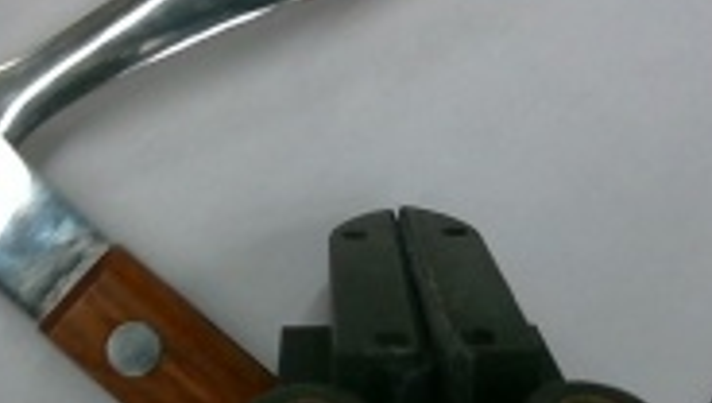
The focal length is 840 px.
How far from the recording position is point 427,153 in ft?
0.380

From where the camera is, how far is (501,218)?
117mm

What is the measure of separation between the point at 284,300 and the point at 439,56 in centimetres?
4.0

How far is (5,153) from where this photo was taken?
0.099 meters

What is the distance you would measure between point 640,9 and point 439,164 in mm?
40

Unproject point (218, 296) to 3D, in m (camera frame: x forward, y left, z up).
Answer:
(0.106, 0.018, -0.012)

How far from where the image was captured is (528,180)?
0.390 feet

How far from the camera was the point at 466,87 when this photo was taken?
11.8 cm

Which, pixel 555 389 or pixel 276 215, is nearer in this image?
pixel 555 389

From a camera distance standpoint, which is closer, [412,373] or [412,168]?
[412,373]

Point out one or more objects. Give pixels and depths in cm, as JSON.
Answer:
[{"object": "wooden-handled fork", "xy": [148, 21], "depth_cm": 10.3}]

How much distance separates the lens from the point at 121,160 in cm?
10.6

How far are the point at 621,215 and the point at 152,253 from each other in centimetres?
6.6

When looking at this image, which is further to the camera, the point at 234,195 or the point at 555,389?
the point at 234,195

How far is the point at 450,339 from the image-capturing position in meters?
0.074

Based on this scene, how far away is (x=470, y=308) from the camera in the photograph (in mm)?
78

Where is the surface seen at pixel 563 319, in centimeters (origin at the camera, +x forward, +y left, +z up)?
(11.7, -2.9, -1.6)

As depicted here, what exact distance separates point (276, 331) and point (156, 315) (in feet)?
0.052
